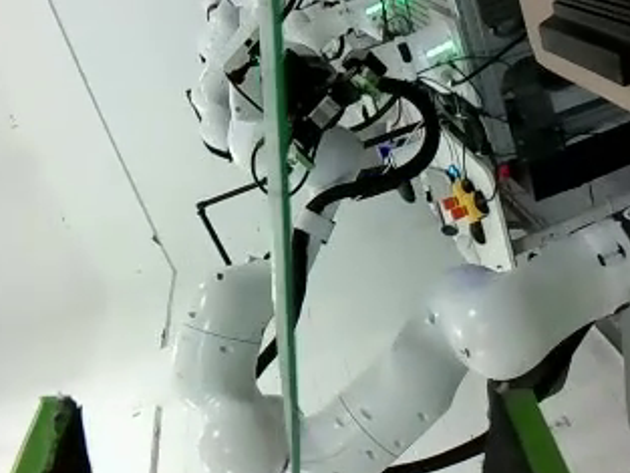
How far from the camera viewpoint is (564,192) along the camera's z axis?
2.306 meters

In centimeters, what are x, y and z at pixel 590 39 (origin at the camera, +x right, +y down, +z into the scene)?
(27.1, -18.8, 65.3)

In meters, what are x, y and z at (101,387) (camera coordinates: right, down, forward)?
(-1.441, 1.043, 4.719)

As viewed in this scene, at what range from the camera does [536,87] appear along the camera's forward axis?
212.2 centimetres

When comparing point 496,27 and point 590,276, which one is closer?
point 590,276

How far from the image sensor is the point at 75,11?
4.812 metres

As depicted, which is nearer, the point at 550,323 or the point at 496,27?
the point at 550,323

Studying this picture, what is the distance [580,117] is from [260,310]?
1.591m

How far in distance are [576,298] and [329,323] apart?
3907 millimetres

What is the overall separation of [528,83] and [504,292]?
1.463 meters

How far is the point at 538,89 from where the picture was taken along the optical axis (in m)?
2.122

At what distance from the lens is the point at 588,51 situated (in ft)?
2.146

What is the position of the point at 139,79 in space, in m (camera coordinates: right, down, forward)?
(-1.297, -1.166, 5.186)

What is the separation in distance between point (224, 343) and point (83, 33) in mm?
4592

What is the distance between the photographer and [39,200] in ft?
17.680

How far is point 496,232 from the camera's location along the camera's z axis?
2171 mm

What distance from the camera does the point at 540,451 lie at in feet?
0.386

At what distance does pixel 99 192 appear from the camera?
5.498m

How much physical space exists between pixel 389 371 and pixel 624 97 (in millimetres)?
412

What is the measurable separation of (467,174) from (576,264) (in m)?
1.374
